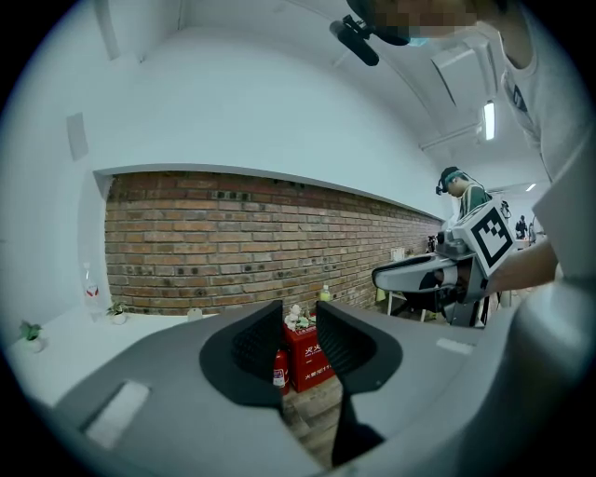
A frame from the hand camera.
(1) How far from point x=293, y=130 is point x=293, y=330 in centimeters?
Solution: 119.4 cm.
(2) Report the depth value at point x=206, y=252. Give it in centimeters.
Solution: 65.7 cm.
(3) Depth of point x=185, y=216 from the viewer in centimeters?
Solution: 61.0 cm.
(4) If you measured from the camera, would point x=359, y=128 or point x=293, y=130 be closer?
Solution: Point x=293, y=130.
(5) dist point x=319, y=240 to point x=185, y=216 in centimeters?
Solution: 83.1 cm.
